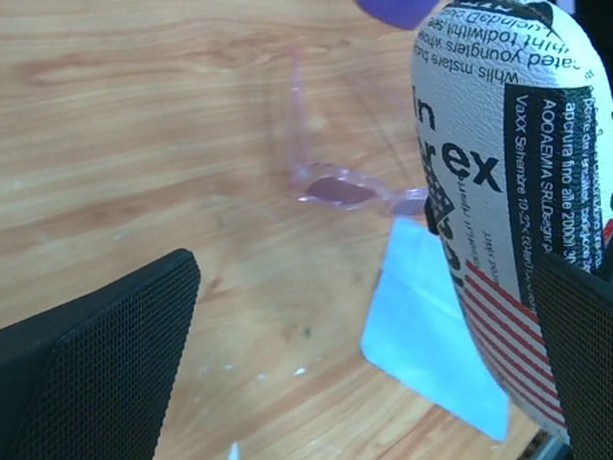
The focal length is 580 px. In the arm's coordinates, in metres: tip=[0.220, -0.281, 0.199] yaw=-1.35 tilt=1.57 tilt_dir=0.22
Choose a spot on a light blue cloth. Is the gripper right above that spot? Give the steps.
Light blue cloth: pixel (419, 347)
Where the gripper would land: (120, 439)
Gap right in the picture: about 0.186 m
Gap up in the picture: about 0.100 m
Picture right, in the arm's axes = (cos(yaw), sin(yaw)) = (cos(-1.35), sin(-1.35)) = (0.219, -0.976)
Picture up, in the arm's axes = (-sin(yaw), cos(yaw)) = (0.976, 0.219)
Move = gap right * picture right + gap up * picture up = 0.186 * (0.219, -0.976) + 0.100 * (0.976, 0.219) = (0.138, -0.160) m
Target = tip + move = (0.220, -0.281) + (0.138, -0.160) = (0.358, -0.441) m
Distance to move = sqrt(0.138^2 + (-0.160)^2) = 0.211 m
Lined up (within 0.02 m)? 0.211 >= 0.02, so no
